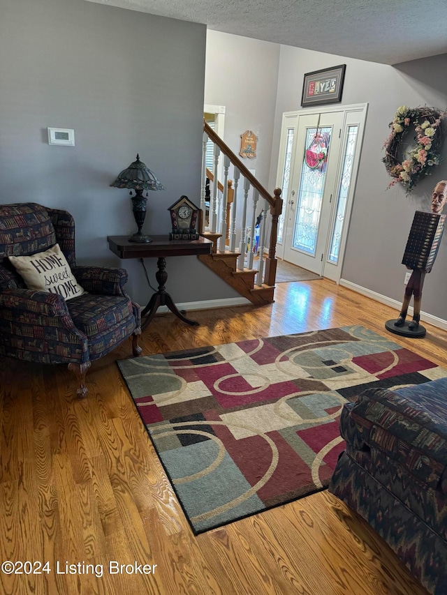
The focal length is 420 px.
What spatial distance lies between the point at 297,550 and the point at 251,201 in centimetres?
535

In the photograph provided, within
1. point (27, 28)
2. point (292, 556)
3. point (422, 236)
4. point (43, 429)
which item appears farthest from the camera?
point (422, 236)

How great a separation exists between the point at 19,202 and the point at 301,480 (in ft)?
9.08

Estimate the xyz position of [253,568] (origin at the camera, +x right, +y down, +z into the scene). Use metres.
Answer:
(0.11, 1.02, 1.57)

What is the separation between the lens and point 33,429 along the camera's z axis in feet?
7.41

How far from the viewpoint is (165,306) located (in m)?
3.97

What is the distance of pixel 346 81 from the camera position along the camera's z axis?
16.0ft

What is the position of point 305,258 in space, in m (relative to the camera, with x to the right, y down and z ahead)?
(1.16, -0.55, 5.86)

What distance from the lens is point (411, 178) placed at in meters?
4.03

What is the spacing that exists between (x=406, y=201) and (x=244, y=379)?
270 centimetres

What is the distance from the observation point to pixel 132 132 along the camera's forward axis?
3.38m

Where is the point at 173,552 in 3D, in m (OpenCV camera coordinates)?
(-0.19, 0.99, 1.61)

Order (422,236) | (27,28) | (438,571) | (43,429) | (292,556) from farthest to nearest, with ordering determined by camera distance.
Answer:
(422,236) > (27,28) > (43,429) > (292,556) > (438,571)

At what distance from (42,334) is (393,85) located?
13.5 feet

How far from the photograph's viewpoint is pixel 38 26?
2916 millimetres

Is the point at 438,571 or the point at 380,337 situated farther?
the point at 380,337

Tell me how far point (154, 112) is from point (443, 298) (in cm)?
311

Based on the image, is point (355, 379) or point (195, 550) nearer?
point (195, 550)

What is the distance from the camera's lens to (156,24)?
10.6 feet

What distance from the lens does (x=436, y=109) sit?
3.80 metres

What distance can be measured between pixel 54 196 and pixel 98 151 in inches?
19.7

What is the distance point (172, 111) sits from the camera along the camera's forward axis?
3.46 meters

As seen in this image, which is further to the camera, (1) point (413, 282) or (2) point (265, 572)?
(1) point (413, 282)
